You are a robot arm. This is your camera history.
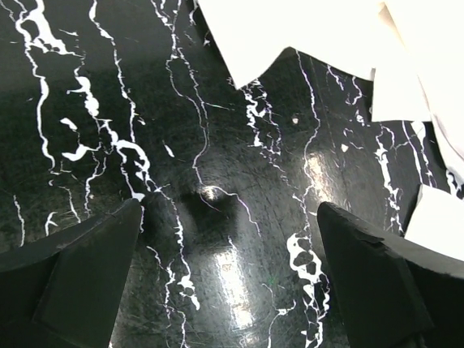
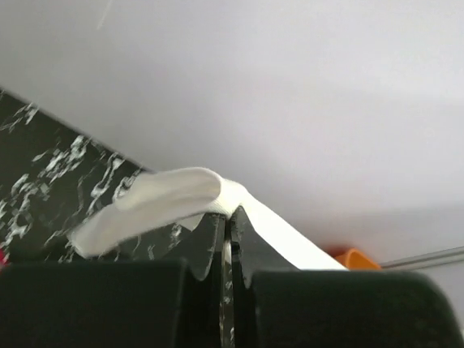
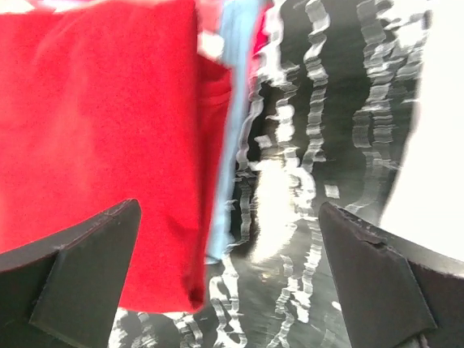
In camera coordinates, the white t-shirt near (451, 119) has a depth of 21.8 cm.
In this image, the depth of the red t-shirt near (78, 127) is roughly 22.3 cm.
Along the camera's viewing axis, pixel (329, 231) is 13.7 cm out.
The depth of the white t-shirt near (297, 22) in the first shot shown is 25.5 cm.
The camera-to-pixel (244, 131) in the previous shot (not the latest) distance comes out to 54.4 cm.
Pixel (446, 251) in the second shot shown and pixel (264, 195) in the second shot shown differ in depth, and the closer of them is pixel (264, 195) in the second shot shown.
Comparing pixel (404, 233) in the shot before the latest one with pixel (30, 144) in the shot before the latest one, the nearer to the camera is pixel (30, 144) in the shot before the latest one.
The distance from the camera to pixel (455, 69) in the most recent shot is 21.4 cm.
